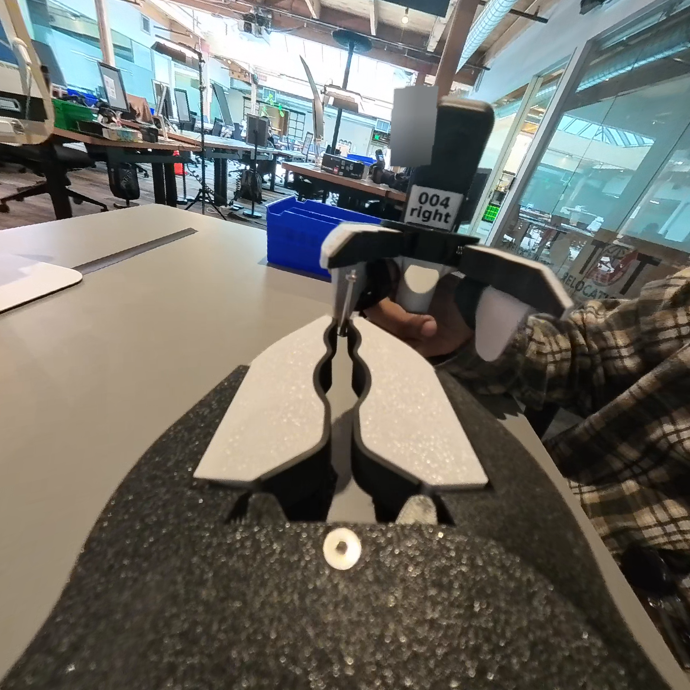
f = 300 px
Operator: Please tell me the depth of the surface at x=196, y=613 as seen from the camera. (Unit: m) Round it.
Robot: 0.04 m
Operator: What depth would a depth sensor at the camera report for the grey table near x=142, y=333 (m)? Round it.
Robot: 0.32 m
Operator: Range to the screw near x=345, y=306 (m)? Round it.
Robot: 0.14 m
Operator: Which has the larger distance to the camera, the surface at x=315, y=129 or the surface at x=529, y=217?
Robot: the surface at x=529, y=217
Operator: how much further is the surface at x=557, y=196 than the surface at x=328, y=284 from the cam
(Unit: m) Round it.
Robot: 2.44 m
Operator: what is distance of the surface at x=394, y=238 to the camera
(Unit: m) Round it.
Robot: 0.18 m
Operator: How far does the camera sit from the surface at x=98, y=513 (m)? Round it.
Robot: 0.18 m
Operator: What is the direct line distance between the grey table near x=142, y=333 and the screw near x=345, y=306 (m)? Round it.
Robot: 0.28 m
